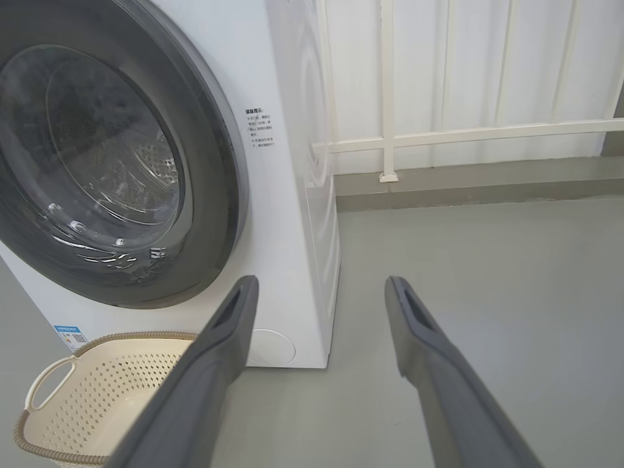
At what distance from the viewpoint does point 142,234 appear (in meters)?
0.509

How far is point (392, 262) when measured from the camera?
2.954ft

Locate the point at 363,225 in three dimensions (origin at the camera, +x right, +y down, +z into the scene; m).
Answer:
(0.182, -0.030, 1.116)

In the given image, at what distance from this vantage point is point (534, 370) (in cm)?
54.2

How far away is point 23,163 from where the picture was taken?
47.6 cm

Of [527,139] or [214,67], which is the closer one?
[214,67]

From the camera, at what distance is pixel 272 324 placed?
0.549m

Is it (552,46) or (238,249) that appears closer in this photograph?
(238,249)

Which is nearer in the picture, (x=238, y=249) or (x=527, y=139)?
(x=238, y=249)

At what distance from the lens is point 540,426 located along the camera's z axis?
460 millimetres

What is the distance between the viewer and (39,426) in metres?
0.472

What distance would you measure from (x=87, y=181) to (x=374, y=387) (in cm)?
59.1

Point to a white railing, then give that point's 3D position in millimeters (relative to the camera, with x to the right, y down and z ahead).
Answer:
[512, 127], at (698, -370, 1096)

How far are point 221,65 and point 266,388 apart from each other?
0.533m

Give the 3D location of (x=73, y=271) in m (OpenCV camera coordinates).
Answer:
(-0.386, 0.061, 0.509)

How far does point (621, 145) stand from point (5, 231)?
5.618ft

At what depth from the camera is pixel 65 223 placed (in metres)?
0.512

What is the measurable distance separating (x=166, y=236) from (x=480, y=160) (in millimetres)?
1177
